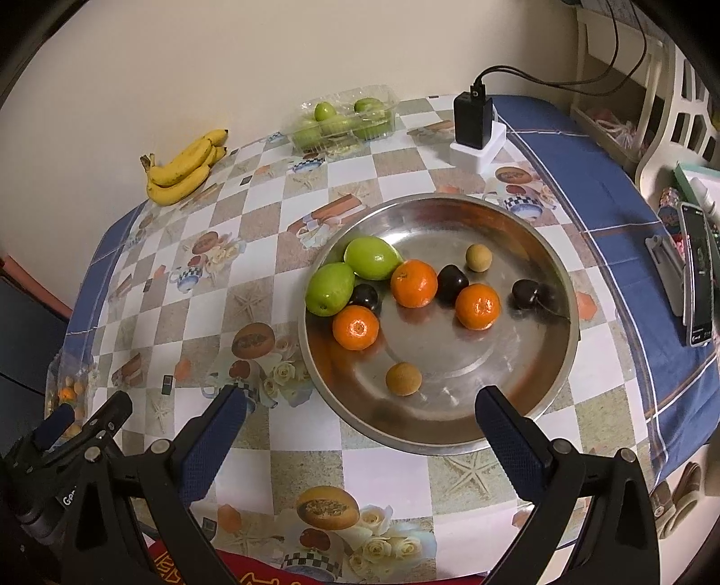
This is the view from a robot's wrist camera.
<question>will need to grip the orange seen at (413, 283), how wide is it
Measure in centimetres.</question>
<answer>3.9cm</answer>
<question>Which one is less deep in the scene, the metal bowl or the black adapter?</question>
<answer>the metal bowl</answer>
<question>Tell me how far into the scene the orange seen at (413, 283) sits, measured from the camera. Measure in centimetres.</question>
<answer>21.7cm</answer>
